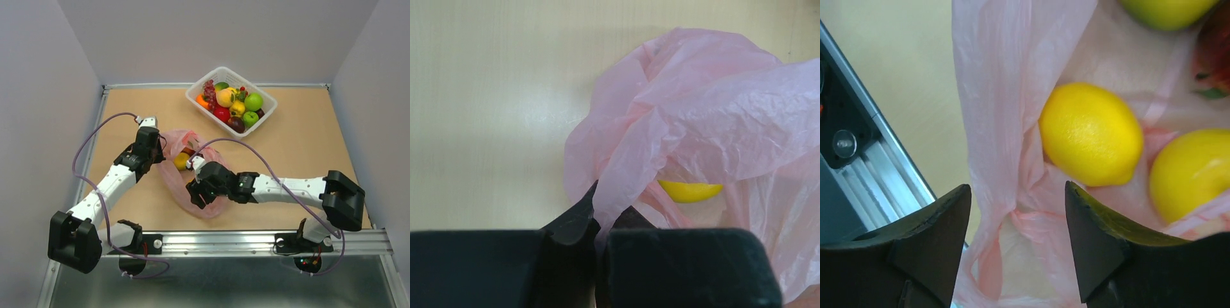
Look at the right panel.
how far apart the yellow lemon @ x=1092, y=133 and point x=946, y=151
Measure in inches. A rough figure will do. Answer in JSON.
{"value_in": 6}
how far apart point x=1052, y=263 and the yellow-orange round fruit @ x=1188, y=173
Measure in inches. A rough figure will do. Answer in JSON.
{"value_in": 6}
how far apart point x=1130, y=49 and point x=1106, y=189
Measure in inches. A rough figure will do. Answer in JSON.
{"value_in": 5}
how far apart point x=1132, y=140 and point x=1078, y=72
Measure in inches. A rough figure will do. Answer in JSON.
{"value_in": 3}
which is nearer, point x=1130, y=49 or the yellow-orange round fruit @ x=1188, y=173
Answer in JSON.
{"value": "yellow-orange round fruit @ x=1188, y=173"}
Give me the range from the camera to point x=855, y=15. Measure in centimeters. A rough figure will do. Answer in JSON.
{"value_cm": 25}
